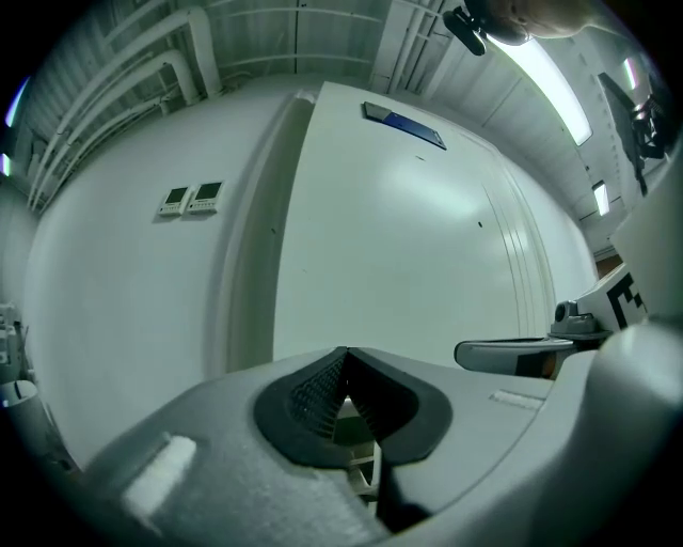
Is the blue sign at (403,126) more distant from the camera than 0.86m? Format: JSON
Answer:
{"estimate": false}
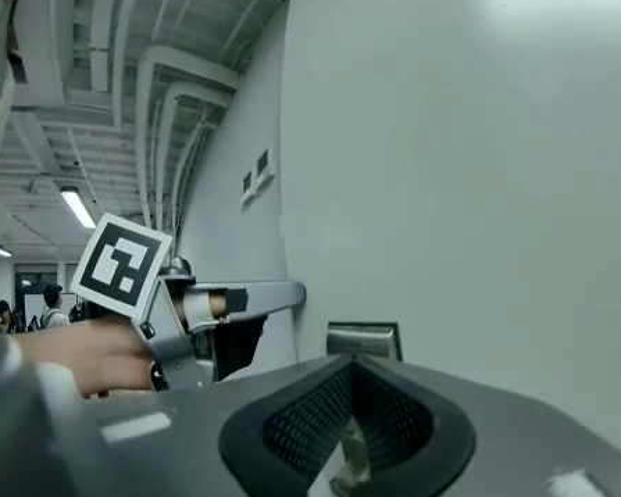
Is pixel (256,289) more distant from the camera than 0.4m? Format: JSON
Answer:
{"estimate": false}
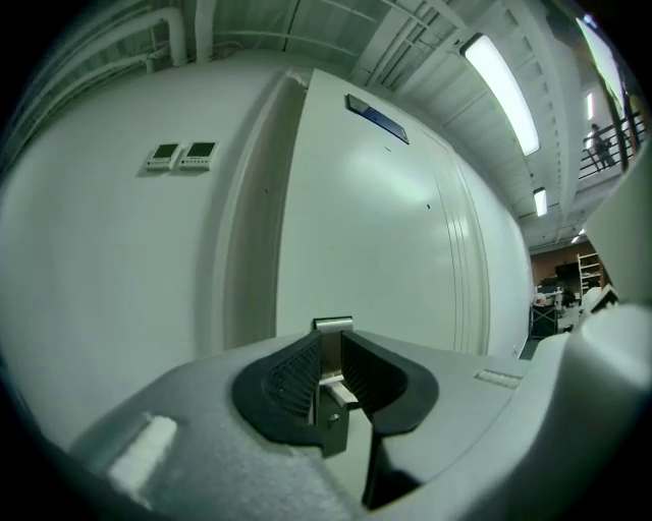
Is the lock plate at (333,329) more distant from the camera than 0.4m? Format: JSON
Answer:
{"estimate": false}
